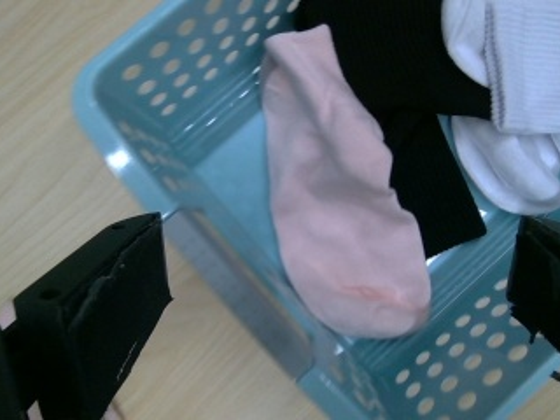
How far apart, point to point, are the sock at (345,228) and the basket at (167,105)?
0.118 m

